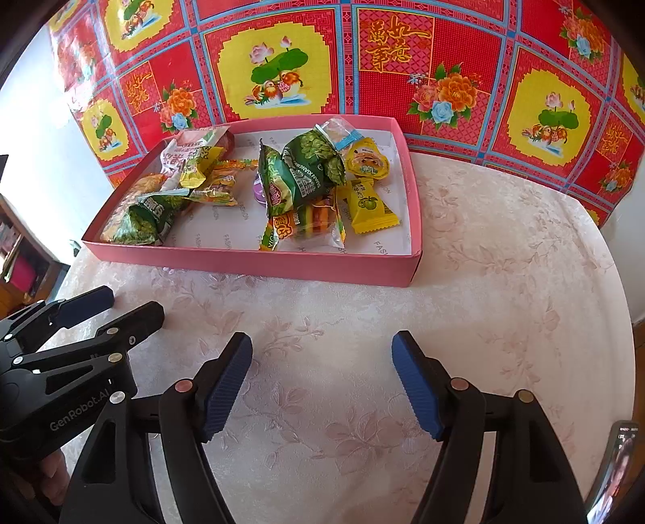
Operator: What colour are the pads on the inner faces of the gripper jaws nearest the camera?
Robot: Dark blue
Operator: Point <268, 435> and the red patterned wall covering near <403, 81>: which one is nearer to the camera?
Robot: point <268, 435>
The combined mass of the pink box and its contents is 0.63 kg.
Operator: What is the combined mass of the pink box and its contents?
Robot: 0.63 kg
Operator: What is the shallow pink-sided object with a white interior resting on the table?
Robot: It is an open box containing packaged snacks.
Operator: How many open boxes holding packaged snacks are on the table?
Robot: One box
